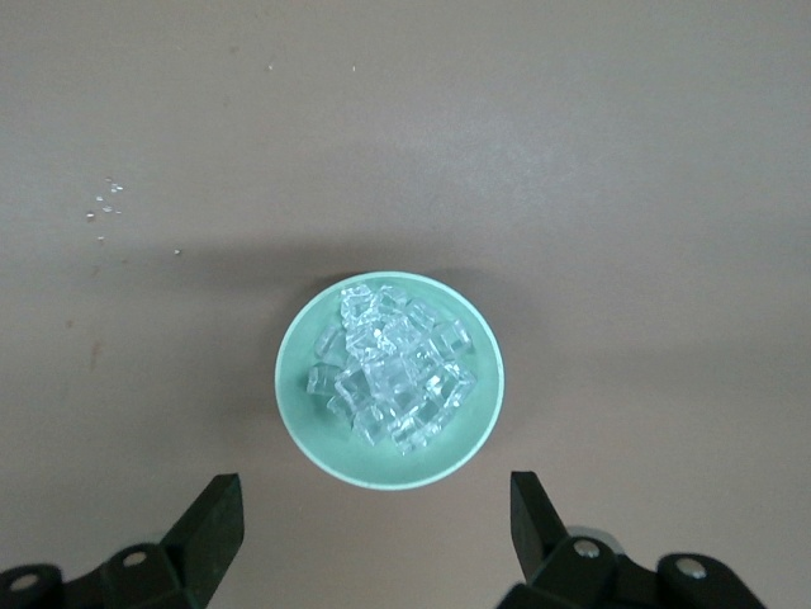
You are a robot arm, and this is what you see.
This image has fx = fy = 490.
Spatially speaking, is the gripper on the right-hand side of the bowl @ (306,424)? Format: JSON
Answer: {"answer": true}
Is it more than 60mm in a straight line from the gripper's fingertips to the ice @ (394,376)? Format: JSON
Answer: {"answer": true}
